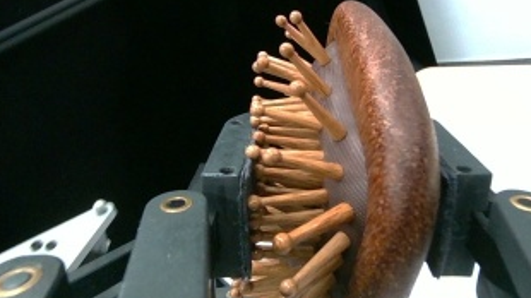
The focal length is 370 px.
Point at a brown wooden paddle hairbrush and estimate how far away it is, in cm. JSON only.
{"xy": [343, 151], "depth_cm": 8.9}
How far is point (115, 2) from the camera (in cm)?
110.4
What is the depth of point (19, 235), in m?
1.068
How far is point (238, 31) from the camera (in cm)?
134.2
